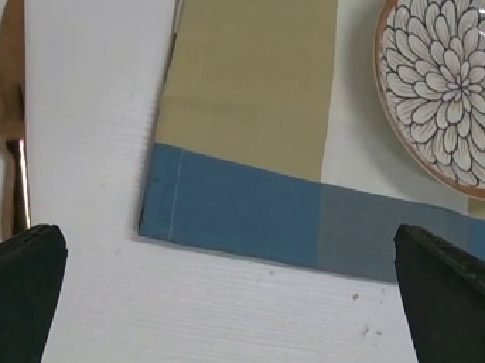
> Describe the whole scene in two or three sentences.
A cloth with tan, white and blue sections lies on a whitish surface, with a round dish patterned like a flower partly in view at the upper right. Part of a long, thin brownish utensil shows along the left edge. Two dark gripper fingers reach in from the lower corners.
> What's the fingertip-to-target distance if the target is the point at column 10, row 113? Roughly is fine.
268 mm
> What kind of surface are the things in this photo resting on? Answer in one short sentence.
They are resting on a plain, whitish flat surface.
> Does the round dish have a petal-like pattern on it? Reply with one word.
Yes
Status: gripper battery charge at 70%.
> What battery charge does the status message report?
70%
